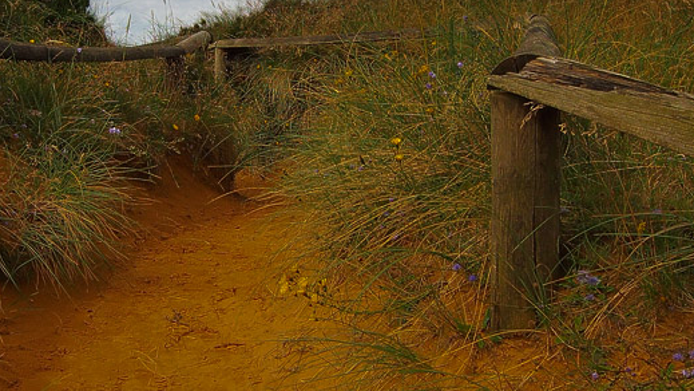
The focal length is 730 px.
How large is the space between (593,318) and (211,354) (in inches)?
66.5

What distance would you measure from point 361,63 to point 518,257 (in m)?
2.97

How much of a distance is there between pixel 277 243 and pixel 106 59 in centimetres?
233

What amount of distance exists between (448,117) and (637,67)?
1.34 metres

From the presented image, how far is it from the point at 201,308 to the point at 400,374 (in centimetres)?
148

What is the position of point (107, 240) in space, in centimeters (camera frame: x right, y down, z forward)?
(-147, 27, 435)

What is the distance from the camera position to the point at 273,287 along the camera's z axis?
4072mm

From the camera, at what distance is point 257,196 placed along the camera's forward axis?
21.1ft

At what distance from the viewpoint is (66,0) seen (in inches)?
365

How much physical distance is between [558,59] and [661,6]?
342 cm

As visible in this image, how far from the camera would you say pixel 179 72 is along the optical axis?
24.7 feet

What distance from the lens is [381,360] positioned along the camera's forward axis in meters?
2.88

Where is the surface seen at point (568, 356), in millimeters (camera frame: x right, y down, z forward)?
(754, 551, 2688)

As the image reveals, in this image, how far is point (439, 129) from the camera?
3.73 m

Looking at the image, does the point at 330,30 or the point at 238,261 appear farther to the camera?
the point at 330,30

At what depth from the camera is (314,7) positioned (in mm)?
12128

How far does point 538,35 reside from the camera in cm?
338

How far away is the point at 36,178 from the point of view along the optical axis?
4278mm

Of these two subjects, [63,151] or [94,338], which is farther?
[63,151]

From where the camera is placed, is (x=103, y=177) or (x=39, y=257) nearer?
(x=39, y=257)

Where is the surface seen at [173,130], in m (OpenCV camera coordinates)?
(-1.57, -0.58, 6.38)

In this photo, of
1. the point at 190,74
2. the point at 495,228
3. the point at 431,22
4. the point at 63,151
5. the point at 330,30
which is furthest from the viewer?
the point at 330,30

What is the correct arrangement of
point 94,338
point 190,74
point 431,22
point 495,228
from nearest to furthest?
point 495,228, point 94,338, point 431,22, point 190,74
